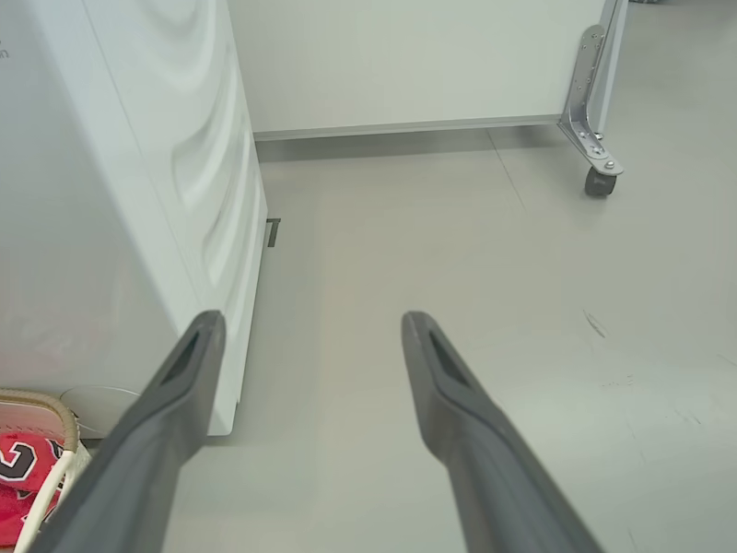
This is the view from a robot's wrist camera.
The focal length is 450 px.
Which is closer: point <544, 12>, point <633, 122>? point <544, 12>
Which is the more distant of point <424, 237> and point <423, 136>? point <423, 136>
Range to point <59, 98> in centimeters? 22.2 centimeters
How far off is point <148, 190> from whoever took this picture in centimeters? 31.4 centimeters
How far away from the viewer does point <453, 443> sit in centimeters? 8.1 centimeters
